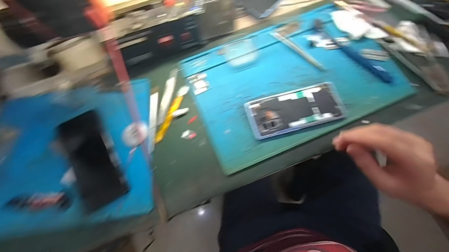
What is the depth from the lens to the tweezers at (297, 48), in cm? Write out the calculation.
Edge pixels: (272, 32), (324, 69)
True size across the line of sight ≈ 12.9 cm
Size in pixels = √((324 - 272)² + (69 - 32)²) = 64 px
Focal length ≈ 200 px
Depth = focal length · true size / size in pixels = 200 · 12.9 / 64 = 40.3 cm
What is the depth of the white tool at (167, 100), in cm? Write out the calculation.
Edge pixels: (174, 68), (160, 124)
True size across the line of sight ≈ 11.2 cm
Size in pixels = √((174 - 160)² + (124 - 68)²) = 58 px
Depth = focal length · true size / size in pixels = 200 · 11.2 / 58 = 38.6 cm
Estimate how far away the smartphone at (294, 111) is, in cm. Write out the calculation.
Edge pixels: (249, 122), (339, 98)
True size across the line of sight ≈ 16.8 cm
Size in pixels = √((339 - 249)² + (122 - 98)²) = 93 px
Depth = focal length · true size / size in pixels = 200 · 16.8 / 93 = 36.1 cm
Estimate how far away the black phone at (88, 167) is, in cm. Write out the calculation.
Edge pixels: (72, 118), (109, 203)
True size across the line of sight ≈ 16.0 cm
Size in pixels = √((109 - 72)² + (203 - 118)²) = 93 px
Depth = focal length · true size / size in pixels = 200 · 16.0 / 93 = 34.4 cm
